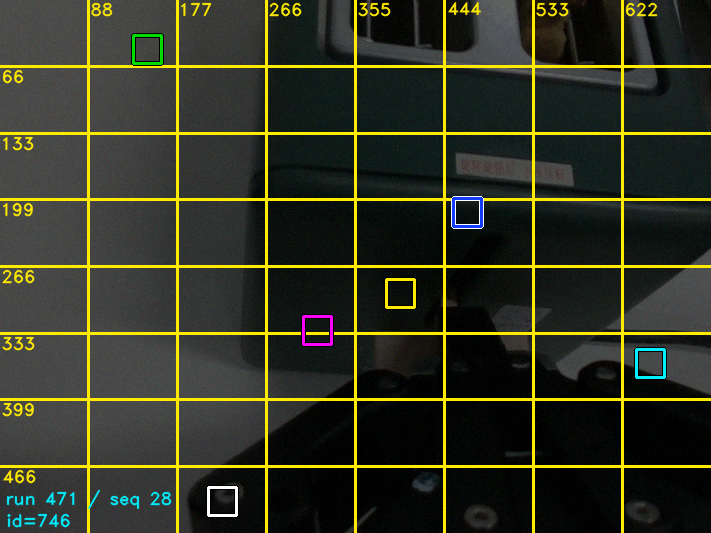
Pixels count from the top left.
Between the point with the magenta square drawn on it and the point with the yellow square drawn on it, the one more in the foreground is the point with the yellow square drawn on it.
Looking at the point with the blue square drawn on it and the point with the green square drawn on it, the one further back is the point with the green square drawn on it.
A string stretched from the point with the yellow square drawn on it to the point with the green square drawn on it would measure 0.233 metres.
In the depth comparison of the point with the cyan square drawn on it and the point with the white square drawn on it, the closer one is the point with the white square drawn on it.
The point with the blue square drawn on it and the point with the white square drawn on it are 0.092 metres apart.
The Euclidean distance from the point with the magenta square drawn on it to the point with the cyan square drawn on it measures 0.182 metres.
